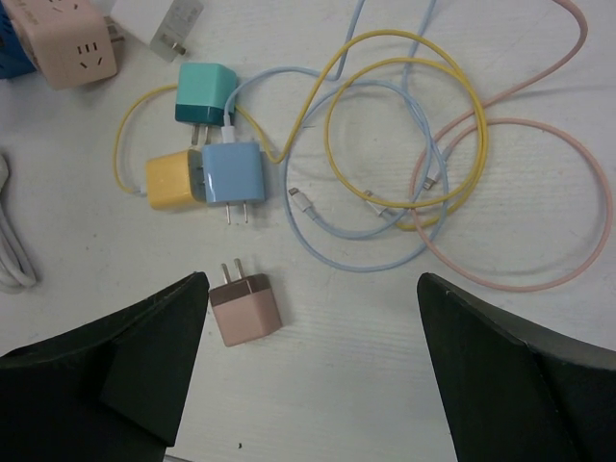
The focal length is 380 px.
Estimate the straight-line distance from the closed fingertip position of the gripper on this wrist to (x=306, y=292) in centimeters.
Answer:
13.4

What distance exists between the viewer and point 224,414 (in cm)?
30.3

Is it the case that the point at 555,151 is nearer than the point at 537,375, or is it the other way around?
the point at 537,375

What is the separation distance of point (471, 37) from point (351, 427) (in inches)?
10.95

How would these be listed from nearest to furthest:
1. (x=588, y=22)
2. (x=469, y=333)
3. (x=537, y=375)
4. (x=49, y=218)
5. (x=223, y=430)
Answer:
(x=537, y=375), (x=469, y=333), (x=588, y=22), (x=223, y=430), (x=49, y=218)

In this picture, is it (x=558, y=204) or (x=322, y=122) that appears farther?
(x=322, y=122)

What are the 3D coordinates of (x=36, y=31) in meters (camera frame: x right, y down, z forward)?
(-0.209, -0.154, 0.280)

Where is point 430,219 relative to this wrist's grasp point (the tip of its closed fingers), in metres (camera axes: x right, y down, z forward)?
(0.077, -0.029, 0.101)

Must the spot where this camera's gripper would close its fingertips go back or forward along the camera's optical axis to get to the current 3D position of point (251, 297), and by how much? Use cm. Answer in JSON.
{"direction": "forward", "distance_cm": 11.7}

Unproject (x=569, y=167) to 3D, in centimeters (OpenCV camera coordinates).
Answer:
(15.3, -4.2, 22.6)

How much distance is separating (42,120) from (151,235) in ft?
0.606

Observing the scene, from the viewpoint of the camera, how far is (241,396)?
0.298 meters

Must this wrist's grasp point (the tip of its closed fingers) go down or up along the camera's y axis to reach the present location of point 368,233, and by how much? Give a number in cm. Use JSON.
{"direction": "up", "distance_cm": 2.0}

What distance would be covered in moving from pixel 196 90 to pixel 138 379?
9.58 inches

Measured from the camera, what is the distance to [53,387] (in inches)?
2.47

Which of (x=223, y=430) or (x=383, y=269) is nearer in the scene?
(x=383, y=269)

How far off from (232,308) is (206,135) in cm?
14.4

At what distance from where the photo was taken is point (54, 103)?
0.375m

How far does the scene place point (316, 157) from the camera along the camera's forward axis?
0.280m

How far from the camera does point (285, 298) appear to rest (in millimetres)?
286

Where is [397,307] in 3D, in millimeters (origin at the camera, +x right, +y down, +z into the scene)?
(55, 48, 258)

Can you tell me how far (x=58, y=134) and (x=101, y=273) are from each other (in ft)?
0.491

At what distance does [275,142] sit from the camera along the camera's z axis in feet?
0.957

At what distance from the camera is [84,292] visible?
357 millimetres

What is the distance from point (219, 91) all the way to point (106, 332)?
0.234 m

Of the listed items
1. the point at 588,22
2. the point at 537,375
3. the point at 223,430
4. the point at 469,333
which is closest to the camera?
the point at 537,375

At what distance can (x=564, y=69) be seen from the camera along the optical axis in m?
0.227
